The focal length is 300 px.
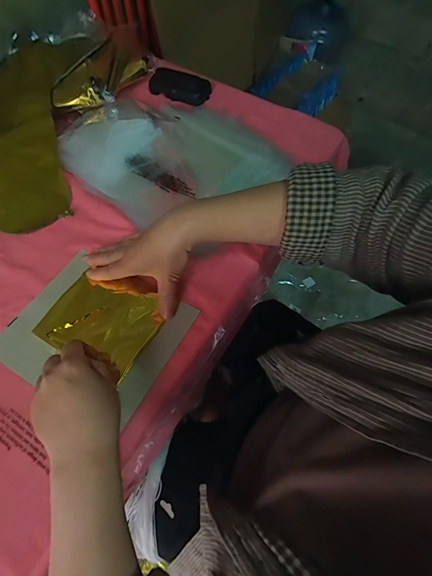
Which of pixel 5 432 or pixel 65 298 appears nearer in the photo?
pixel 5 432

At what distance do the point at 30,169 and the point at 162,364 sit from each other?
0.363 metres

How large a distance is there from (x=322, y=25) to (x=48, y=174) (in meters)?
1.221

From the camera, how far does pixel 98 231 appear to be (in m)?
0.424

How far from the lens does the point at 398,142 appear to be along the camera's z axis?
1258mm

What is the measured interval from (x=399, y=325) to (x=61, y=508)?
0.288 meters

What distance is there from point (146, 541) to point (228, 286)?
14.90 inches

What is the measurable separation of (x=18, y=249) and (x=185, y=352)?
28.0 cm

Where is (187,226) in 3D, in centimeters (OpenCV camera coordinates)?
(-2.9, -6.2, 30.5)

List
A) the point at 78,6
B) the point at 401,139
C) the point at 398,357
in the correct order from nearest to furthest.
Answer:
1. the point at 398,357
2. the point at 78,6
3. the point at 401,139

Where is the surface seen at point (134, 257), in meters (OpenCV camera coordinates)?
(-0.090, -0.034, 0.331)

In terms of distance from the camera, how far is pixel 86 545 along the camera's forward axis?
8.38 inches

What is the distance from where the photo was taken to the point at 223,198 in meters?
0.314

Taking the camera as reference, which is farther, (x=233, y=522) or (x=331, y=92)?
(x=331, y=92)

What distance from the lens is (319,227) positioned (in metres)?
0.291

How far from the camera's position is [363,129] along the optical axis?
1308 mm

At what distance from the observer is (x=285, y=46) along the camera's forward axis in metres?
1.201

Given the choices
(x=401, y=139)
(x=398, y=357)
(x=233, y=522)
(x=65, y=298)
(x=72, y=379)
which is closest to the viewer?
(x=398, y=357)

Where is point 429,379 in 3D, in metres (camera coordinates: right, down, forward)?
(0.137, 0.059, 0.193)

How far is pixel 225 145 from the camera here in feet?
1.531

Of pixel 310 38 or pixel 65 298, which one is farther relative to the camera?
pixel 310 38

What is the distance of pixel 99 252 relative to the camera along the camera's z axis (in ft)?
1.295

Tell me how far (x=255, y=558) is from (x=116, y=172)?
46.9cm
